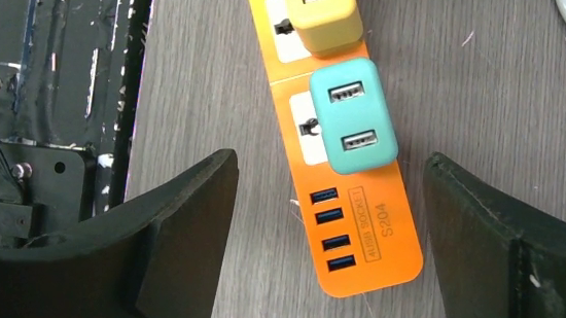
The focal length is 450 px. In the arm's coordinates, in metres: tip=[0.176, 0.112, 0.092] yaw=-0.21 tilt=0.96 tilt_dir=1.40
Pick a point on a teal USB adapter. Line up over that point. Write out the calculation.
Teal USB adapter: pixel (360, 142)
Spot straight below the gripper: (327, 160)
Error right in the picture ~ 0.012 m
Error up in the picture ~ 0.006 m
Picture right, in the arm's axes = (cos(yaw), sin(yaw)) = (cos(-0.21), sin(-0.21)) = (0.978, -0.208)
Picture up, in the arm's axes = (-sin(yaw), cos(yaw)) = (0.208, 0.978)
Move = error right * picture right + error up * picture up = 0.012 * (0.978, -0.208) + 0.006 * (0.208, 0.978) = (0.013, 0.003) m
New position = tip + move = (0.176, 0.112) + (0.013, 0.003) = (0.189, 0.115) m
Distance to move = sqrt(0.013**2 + 0.003**2) = 0.013 m
Lined up already (within 0.02 m)? 0.013 < 0.02, so yes
